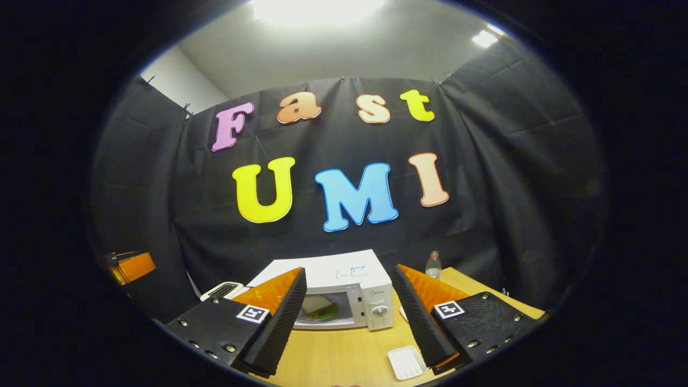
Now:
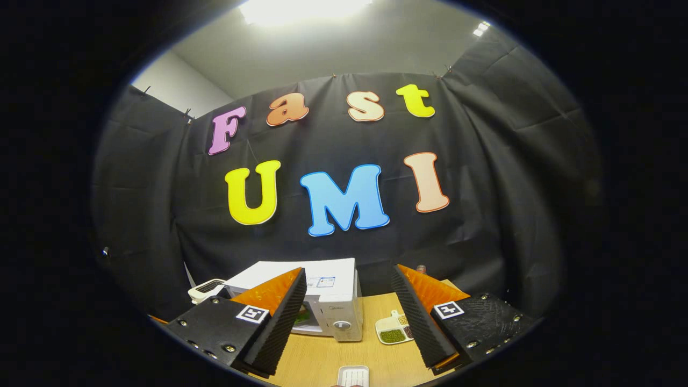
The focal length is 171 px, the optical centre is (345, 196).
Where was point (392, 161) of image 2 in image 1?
[398, 160]
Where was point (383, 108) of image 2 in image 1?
[389, 111]
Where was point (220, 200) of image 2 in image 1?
[227, 198]
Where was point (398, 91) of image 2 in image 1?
[401, 96]
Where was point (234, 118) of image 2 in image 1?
[241, 114]
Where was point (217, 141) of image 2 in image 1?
[222, 137]
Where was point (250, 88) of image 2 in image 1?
[246, 87]
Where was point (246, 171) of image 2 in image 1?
[257, 167]
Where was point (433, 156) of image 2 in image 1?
[434, 156]
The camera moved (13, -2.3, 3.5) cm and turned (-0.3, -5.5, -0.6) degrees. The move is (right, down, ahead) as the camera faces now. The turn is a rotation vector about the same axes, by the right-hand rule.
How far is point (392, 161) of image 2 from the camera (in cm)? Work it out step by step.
Match in image 1: (398, 160)
Lens distortion: too large to triangulate
Depth by eye ≈ 71.8 cm
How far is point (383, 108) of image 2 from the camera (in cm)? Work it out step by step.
Match in image 1: (389, 111)
Lens distortion: too large to triangulate
Depth by eye ≈ 74.1 cm
